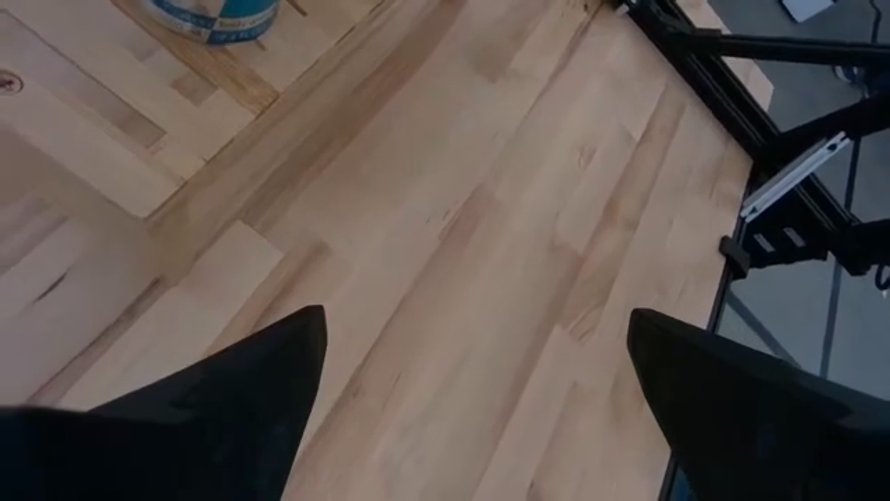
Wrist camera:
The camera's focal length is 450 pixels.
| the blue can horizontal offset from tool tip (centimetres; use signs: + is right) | -9.3 |
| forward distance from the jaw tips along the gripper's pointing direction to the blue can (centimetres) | 8.2 |
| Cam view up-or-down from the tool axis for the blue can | up |
